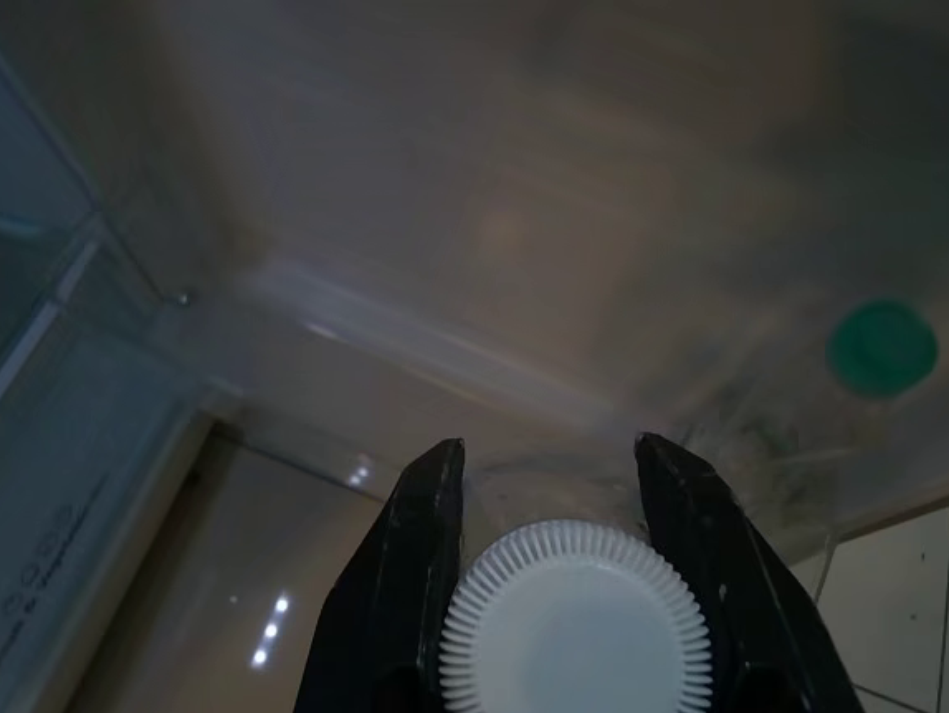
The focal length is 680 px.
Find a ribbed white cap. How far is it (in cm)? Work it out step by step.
Pixel: (574, 654)
Edges: (442, 656), (711, 656)
Apparent size = 711 - 442 = 269 px
True size ≈ 2.8 cm
Depth = focal length · true size / apparent size = 680 · 2.8 / 269 = 7.1 cm
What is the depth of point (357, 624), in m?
0.072
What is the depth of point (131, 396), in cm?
50.9
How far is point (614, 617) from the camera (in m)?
0.071
